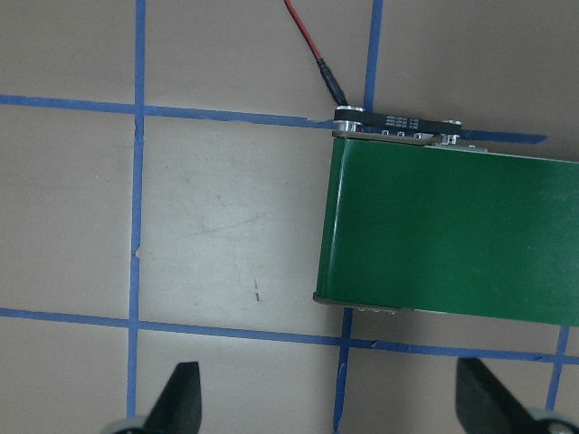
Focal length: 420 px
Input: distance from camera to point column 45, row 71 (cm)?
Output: About 43.6 cm.
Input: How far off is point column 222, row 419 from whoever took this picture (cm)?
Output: About 49.1 cm.
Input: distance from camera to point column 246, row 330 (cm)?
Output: About 47.4 cm.
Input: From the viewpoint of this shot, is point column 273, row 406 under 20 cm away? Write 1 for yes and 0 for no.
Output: 0
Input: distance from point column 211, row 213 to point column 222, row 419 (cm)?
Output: About 24.3 cm.
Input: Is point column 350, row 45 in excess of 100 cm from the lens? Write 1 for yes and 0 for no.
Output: 0
